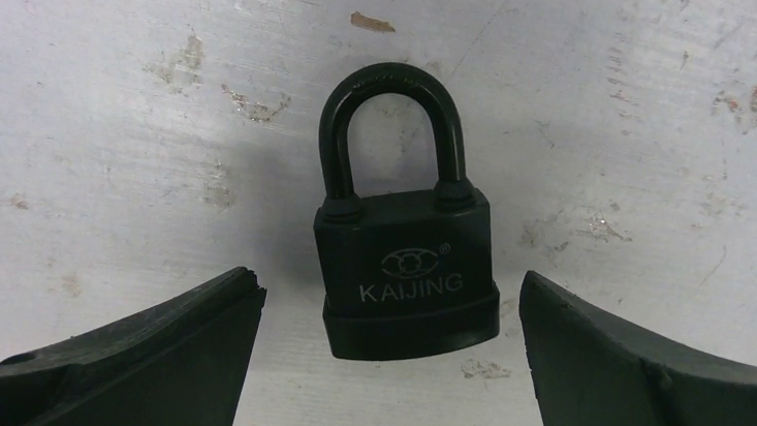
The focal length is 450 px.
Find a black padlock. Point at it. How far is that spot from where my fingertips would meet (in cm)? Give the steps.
Where the fingertips would meet: pixel (386, 277), depth: about 14.9 cm
Black padlock: pixel (405, 241), depth: about 13.0 cm
Forward = object depth - fingertip depth = 13.0 - 14.9 = -1.9 cm
Right of the fingertips: about 0.6 cm
Down from the fingertips: about -1.3 cm
Distance = sqrt(forward^2 + right^2 + down^2) = sqrt((-1.9)^2 + 0.6^2 + (-1.3)^2) = 2.4 cm
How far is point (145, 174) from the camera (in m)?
0.14
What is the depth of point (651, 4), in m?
0.13
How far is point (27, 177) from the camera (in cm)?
13.7
